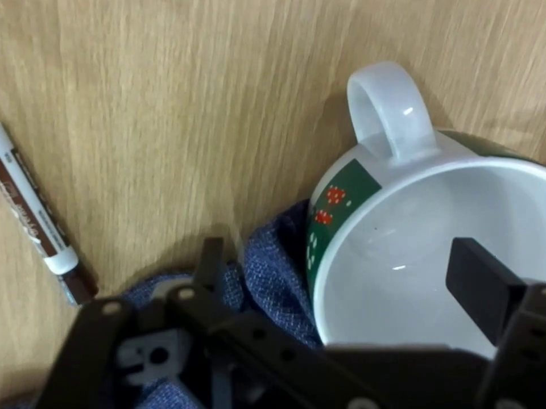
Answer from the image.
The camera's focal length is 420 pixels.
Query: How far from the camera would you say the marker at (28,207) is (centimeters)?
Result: 22.0 cm
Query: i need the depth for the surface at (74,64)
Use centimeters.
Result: 20.7 cm
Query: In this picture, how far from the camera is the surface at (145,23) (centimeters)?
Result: 20.1 cm
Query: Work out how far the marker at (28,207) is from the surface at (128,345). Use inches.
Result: 6.2 in
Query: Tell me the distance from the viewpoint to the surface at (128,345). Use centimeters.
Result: 9.9 cm
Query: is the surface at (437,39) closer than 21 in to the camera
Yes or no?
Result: yes
